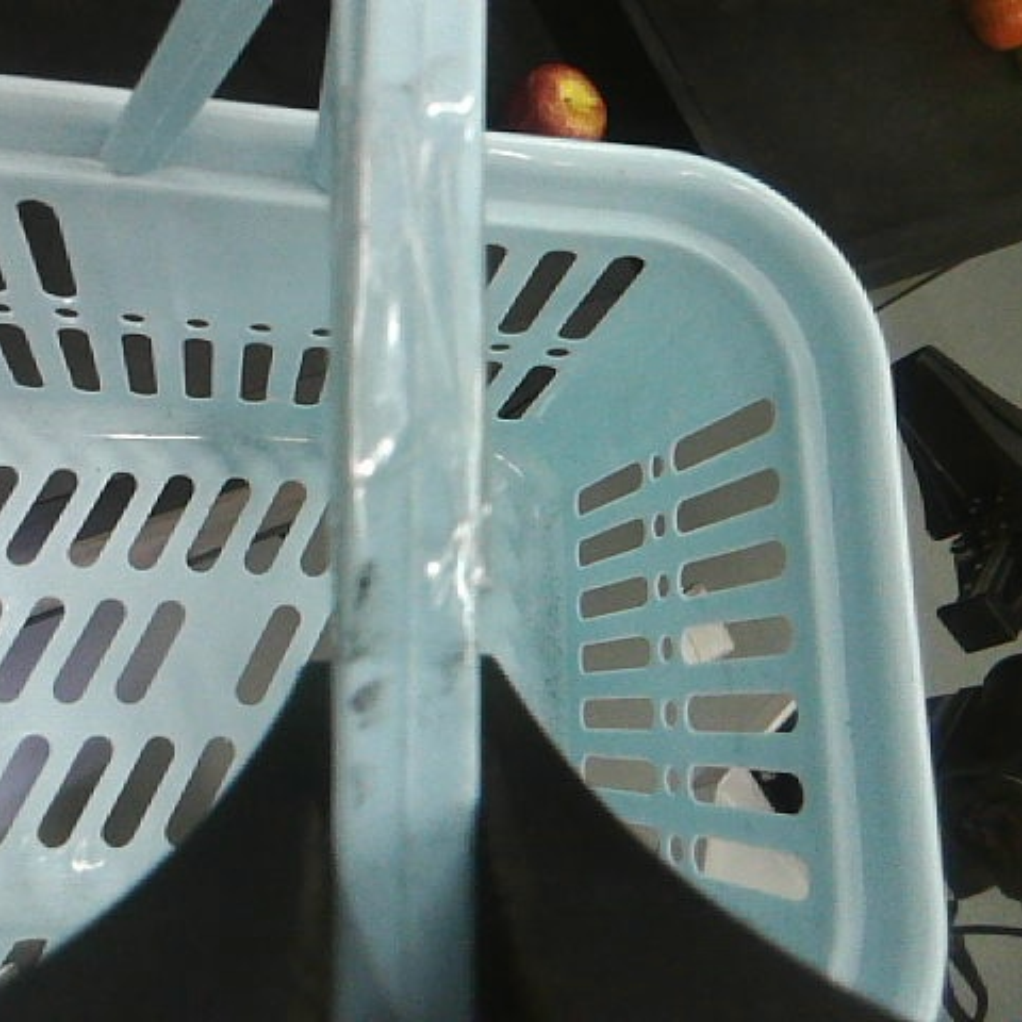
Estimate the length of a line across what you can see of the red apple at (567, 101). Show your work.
Physical size ≈ 6.7 cm
Endpoints: (513, 97), (604, 104)
Apparent size = √((604 − 513)² + (104 − 97)²) = 91 px
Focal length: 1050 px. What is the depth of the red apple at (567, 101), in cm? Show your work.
Depth = focal length × physical size / apparent size = 1050 × 6.7 / 91 = 77.3 cm
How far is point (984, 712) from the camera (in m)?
0.464
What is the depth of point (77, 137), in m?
0.209
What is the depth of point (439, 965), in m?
0.087
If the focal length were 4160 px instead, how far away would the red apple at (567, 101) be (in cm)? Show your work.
Depth = focal length × physical size / apparent size = 4160 × 6.7 / 91 = 306.3 cm
